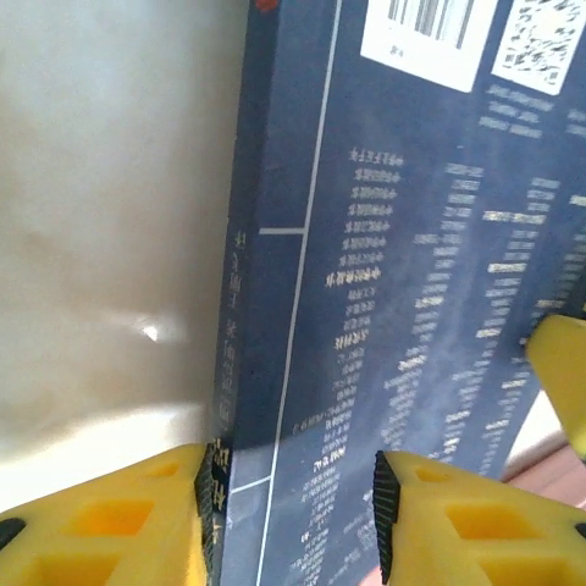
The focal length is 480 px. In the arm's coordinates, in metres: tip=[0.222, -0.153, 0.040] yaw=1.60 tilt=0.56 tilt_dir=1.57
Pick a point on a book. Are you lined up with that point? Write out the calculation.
Book: pixel (444, 159)
Where the gripper would land: (280, 446)
Gap right in the picture ~ 0.041 m
Gap up in the picture ~ 0.054 m
Picture right, in the arm's axes = (cos(yaw), sin(yaw)) = (cos(1.60), sin(1.60)) = (-0.029, 1.000)
Picture up, in the arm's axes = (-sin(yaw), cos(yaw)) = (-1.000, -0.029)
Move = gap right * picture right + gap up * picture up = 0.041 * (-0.029, 1.000) + 0.054 * (-1.000, -0.029) = (-0.055, 0.039) m
New position = tip + move = (0.222, -0.153) + (-0.055, 0.039) = (0.167, -0.114) m
Distance to move = sqrt((-0.055)**2 + 0.039**2) = 0.067 m
Lined up (within 0.02 m)? 0.067 >= 0.02, so no
